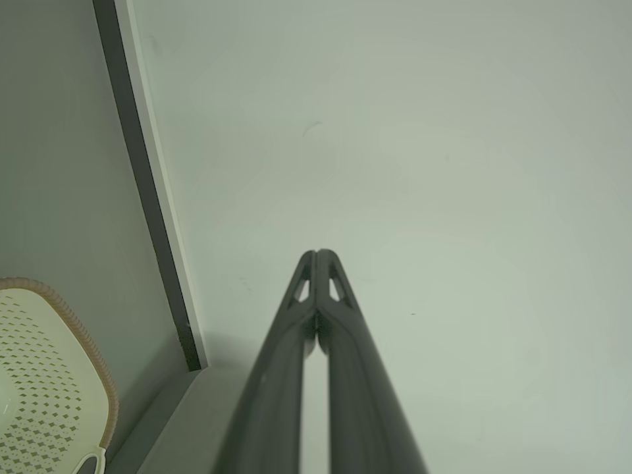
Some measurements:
Estimate the depth separation of the spot at [146, 424] relative to the spot at [282, 83]. Roughly is fine.
9 cm
Estimate the depth separation of the spot at [218, 386] relative to the spot at [255, 89]. Roughly is fine.
14 cm
Estimate the depth separation of the spot at [180, 411] relative to the spot at [26, 182]. Roughly is fine.
19 cm
Depth estimate for the spot at [118, 27], please. Roughly is fine.
51 cm
Calculate the distance from the spot at [180, 411] to the spot at [26, 182]. Roughly is fine.
49 cm
Work out how far the spot at [146, 424] is from the spot at [118, 27]. Roughly is fine.
72 cm
What's the spatial distance between the spot at [218, 386] and the spot at [282, 83]? Roughly is fine.
61 cm
